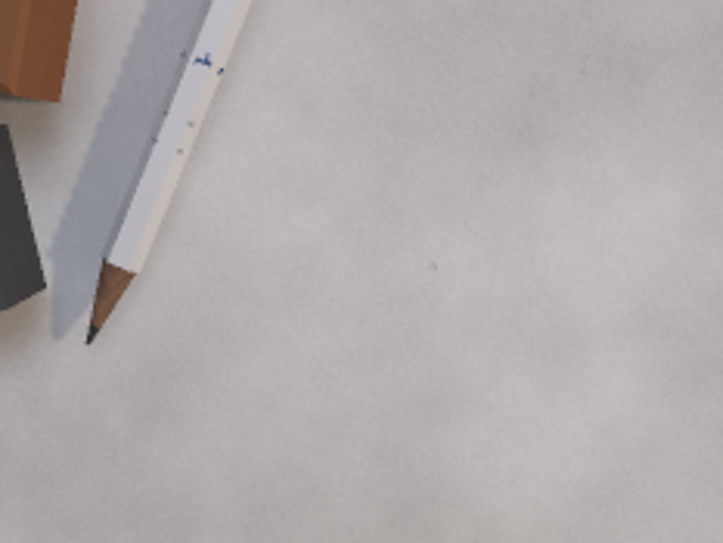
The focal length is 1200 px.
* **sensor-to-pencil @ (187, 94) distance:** 0.233 meters
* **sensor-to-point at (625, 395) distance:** 0.252 meters
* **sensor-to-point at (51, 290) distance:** 0.244 meters
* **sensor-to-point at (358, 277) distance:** 0.247 meters
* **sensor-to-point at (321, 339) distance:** 0.247 meters
